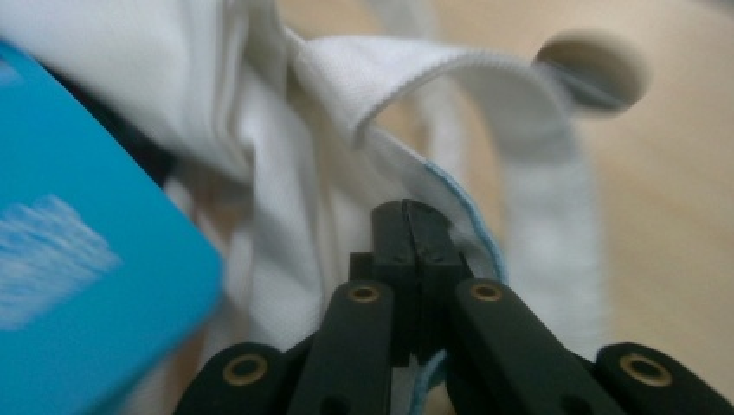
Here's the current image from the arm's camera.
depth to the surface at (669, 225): 16.3 cm
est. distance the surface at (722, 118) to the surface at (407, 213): 19.2 cm
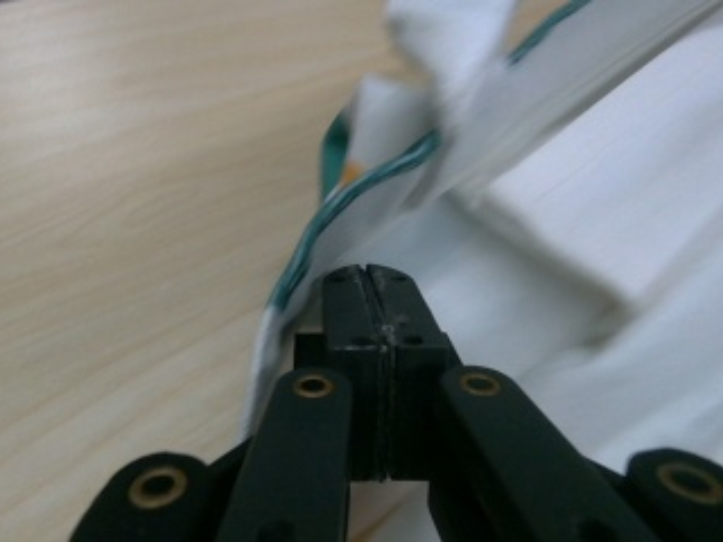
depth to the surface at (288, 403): 6.8 cm
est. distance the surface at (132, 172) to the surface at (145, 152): 1.3 cm
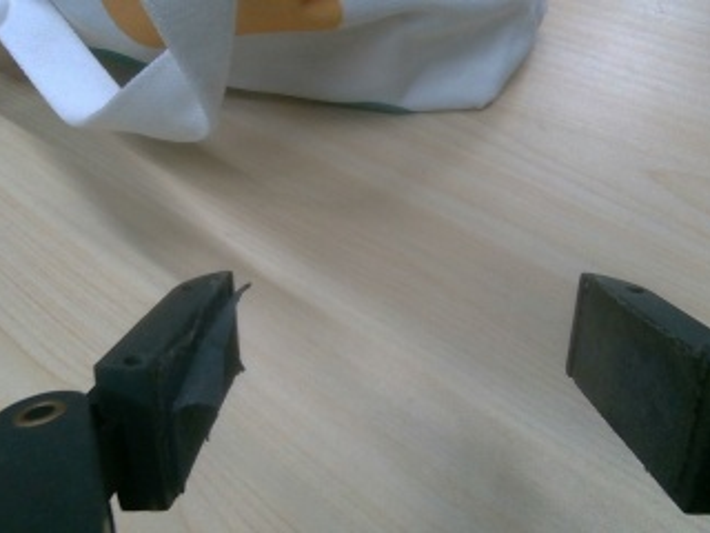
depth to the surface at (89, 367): 15.4 cm
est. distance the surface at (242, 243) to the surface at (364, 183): 5.1 cm
